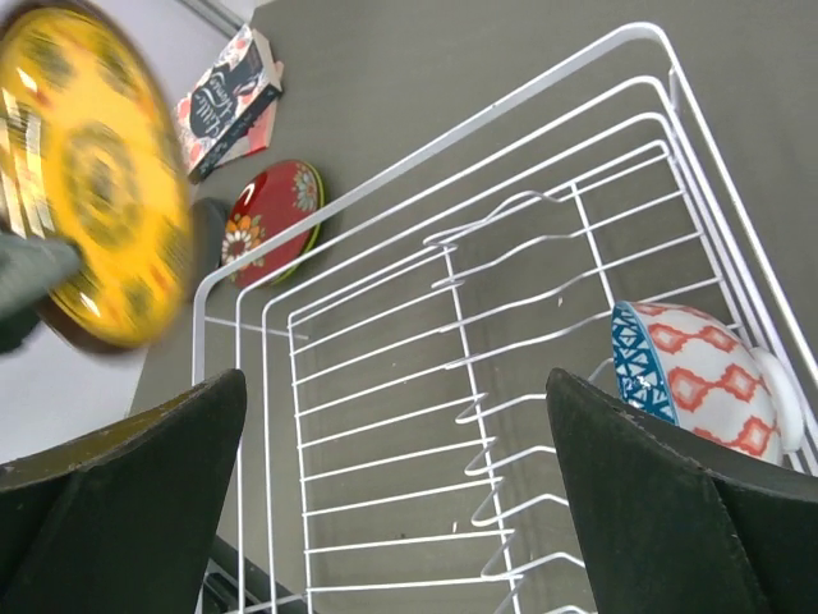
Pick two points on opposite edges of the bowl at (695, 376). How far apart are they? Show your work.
Real size ≈ 9.9 cm
Edges: (612, 334), (801, 418)
Size in pixels = √((801 - 612)² + (418 - 334)²) = 207 px
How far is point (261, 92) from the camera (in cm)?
64.6
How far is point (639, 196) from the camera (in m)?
0.352
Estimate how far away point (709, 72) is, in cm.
34.4
